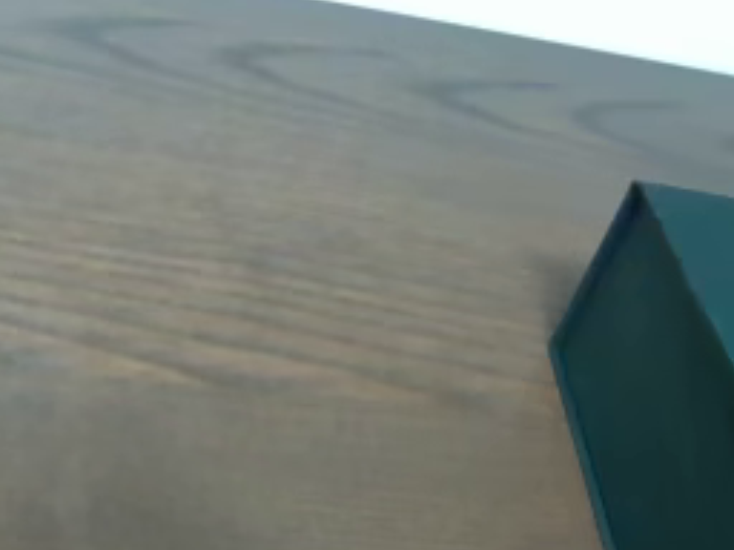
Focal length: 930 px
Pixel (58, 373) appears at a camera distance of 307 millimetres.
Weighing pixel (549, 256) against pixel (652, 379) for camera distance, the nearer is pixel (652, 379).
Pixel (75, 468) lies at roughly 278 millimetres from the camera.
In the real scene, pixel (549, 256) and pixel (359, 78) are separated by 164 millimetres, point to point.
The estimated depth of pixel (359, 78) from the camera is 535 millimetres.
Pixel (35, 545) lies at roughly 254 millimetres from the camera.
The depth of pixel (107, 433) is 292 millimetres.
